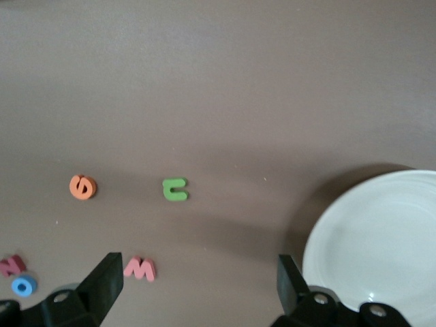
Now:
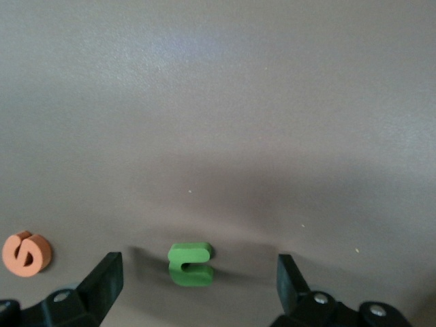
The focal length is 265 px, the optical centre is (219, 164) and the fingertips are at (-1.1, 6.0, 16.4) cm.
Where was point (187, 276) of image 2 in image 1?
[173, 195]
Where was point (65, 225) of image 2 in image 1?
[103, 171]
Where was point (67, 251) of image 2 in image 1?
[105, 185]
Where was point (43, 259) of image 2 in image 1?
[92, 190]
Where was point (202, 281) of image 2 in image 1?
[181, 197]
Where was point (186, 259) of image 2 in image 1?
[172, 185]
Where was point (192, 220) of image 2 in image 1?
[175, 165]
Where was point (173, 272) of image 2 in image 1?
[165, 193]
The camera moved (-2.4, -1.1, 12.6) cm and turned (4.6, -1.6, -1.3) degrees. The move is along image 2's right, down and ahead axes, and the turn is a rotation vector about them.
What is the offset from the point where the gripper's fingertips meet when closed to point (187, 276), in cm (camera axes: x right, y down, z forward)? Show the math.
Same point in image 1: (173, 195)
Lens distortion: small
With the camera's turn undone = (173, 195) rotated by (-4.6, 1.6, 1.3) degrees = (179, 216)
Disparity in y = 216 - 276 = -60 px
Pixels from centre = 216 - 164 = 52 px
Depth = (focal length * move down - pixels from centre * move ahead) / disparity = (265 * (-1.1) - 52 * 12.6) / (-60) = (-291.5 - 655.2) / (-60) = -946.7 / (-60) = 15.8 cm
Right of the camera ~ -2.0 cm
Down from the camera ~ 6.8 cm
Offset = (right, down, depth) - fingertips = (-2.0, 6.8, 15.8) - (-1.1, 6.0, 16.4) = (-0.9, 0.8, -0.6) cm
Between the fingers? yes
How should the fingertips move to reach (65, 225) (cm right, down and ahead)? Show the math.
Same point in image 1: (103, 171)
Lens distortion: small
With the camera's turn undone = (103, 171) rotated by (-4.6, 1.6, 1.3) degrees = (111, 190)
Disparity in x = 111 - 65 = 46 px
Pixels from centre = 111 - 219 = -108 px
Depth = (focal length * move right - pixels from centre * move ahead) / disparity = (265 * (-2.4) - (-108) * 12.6) / 46 = (-636 - (-1360.8)) / 46 = 724.8 / 46 = 15.8 cm
Right of the camera = (x - centre x) * depth / focal length = (65 - 219) * 15.8 / 265 = -9.2 cm
Down from the camera = (y - centre y) * depth / focal length = (225 - 164) * 15.8 / 265 = 3.6 cm
Offset = (right, down, depth) - fingertips = (-9.2, 3.6, 15.8) - (-1.1, 6.0, 16.4) = (-8.1, -2.4, -0.6) cm
Between the fingers? no
